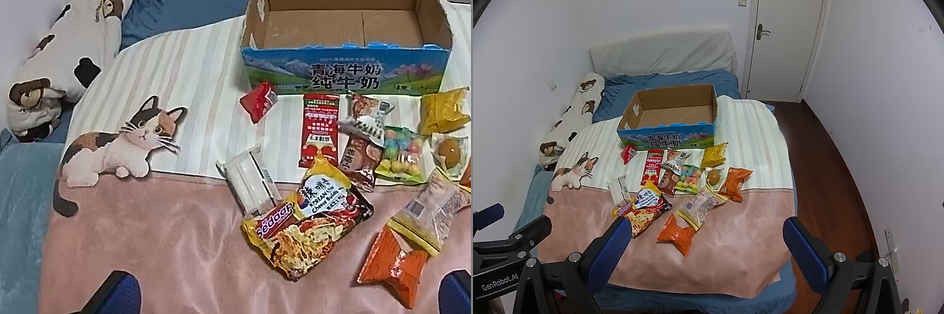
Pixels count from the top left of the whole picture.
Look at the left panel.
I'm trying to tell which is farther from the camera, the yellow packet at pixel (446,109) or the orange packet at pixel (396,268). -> yellow packet
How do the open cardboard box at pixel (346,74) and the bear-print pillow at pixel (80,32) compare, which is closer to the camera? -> open cardboard box
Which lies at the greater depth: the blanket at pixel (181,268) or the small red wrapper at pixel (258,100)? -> small red wrapper
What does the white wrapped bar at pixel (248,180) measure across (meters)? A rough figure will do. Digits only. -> 0.06
